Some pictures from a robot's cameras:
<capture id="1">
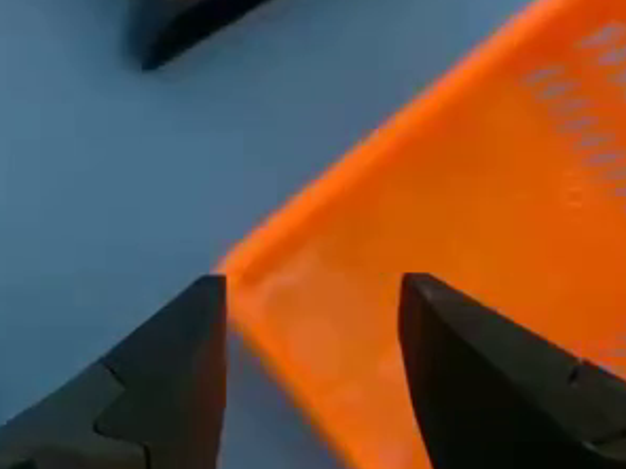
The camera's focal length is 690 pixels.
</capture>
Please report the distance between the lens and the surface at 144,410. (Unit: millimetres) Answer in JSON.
{"estimate_mm": 63}
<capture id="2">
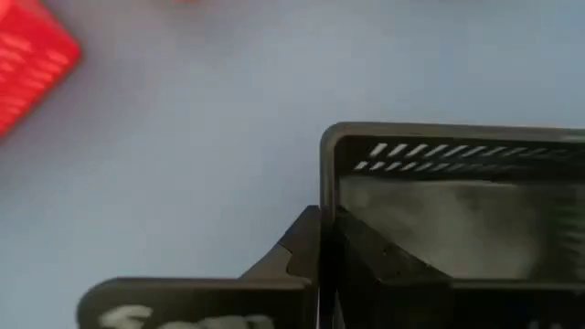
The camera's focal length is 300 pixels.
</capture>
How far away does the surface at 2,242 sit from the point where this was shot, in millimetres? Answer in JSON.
{"estimate_mm": 192}
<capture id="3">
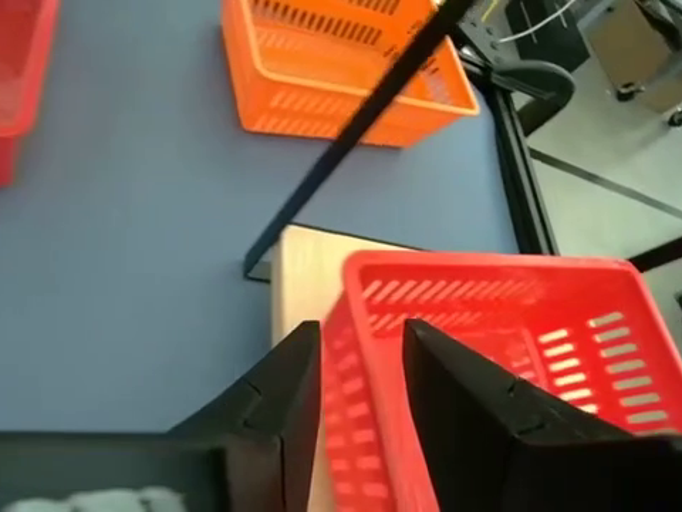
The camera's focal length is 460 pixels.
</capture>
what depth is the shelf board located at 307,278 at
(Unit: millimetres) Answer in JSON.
{"estimate_mm": 198}
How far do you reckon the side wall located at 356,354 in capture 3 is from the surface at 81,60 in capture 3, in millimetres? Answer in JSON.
{"estimate_mm": 221}
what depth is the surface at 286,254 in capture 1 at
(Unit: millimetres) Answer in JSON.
{"estimate_mm": 205}
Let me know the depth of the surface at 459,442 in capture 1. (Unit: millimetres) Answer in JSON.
{"estimate_mm": 87}
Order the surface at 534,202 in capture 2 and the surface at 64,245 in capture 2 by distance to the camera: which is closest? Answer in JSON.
{"estimate": "surface at 534,202 in capture 2"}
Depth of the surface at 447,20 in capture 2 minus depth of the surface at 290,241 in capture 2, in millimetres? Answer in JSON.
{"estimate_mm": 94}
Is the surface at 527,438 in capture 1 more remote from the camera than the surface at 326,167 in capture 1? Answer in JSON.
{"estimate": false}
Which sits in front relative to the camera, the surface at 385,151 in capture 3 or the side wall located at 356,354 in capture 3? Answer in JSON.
{"estimate": "side wall located at 356,354 in capture 3"}
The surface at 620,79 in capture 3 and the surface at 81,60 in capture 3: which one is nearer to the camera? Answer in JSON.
{"estimate": "surface at 81,60 in capture 3"}
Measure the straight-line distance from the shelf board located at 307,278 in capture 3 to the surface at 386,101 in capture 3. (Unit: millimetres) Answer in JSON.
{"estimate_mm": 88}
